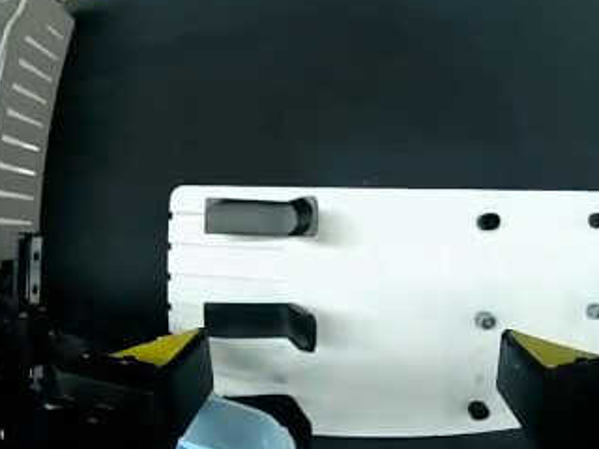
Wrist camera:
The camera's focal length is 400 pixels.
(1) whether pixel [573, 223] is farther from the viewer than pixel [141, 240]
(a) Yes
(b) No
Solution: b
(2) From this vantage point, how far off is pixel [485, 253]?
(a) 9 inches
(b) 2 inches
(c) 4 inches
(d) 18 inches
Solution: a
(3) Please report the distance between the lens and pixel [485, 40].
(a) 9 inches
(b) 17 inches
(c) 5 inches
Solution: a
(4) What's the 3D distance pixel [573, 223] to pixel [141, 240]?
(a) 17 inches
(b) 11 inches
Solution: b
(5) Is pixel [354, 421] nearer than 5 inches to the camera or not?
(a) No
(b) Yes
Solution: a
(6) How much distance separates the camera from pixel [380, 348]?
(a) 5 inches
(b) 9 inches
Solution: b
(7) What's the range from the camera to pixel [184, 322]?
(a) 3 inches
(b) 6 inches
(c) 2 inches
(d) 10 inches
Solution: d
